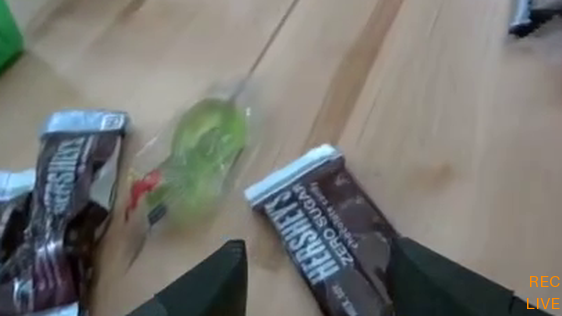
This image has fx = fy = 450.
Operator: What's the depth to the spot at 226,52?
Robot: It's 186mm away.
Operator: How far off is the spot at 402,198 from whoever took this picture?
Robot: I'd say 129mm.
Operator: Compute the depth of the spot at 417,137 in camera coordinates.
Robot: Estimated at 141mm.
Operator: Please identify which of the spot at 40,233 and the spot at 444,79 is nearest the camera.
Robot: Closer: the spot at 40,233
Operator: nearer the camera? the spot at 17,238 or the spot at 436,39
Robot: That's the spot at 17,238.
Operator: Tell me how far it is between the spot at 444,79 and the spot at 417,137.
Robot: Just about 27mm.
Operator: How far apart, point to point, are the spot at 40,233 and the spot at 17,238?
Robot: Approximately 11mm.
